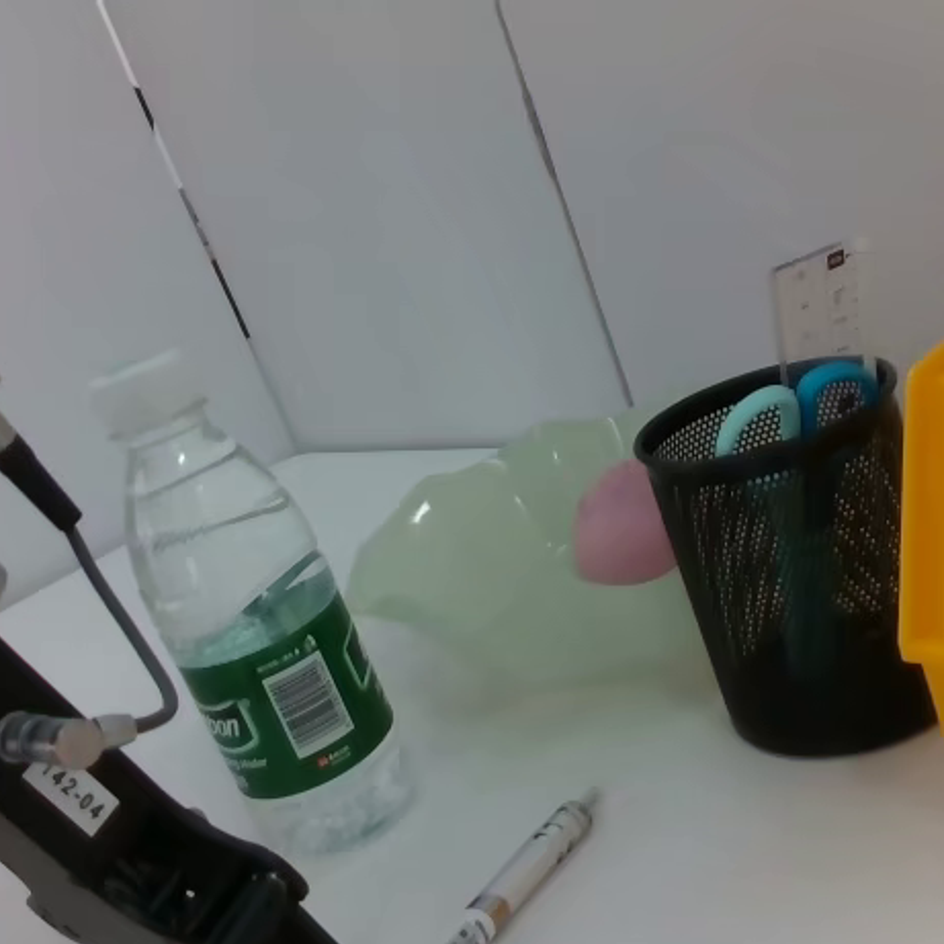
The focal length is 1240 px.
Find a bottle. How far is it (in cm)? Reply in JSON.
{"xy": [254, 617], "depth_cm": 40.4}
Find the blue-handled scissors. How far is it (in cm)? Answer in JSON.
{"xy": [811, 383], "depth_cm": 35.1}
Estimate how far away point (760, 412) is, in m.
0.348
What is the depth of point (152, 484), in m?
0.397
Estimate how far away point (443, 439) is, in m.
0.883
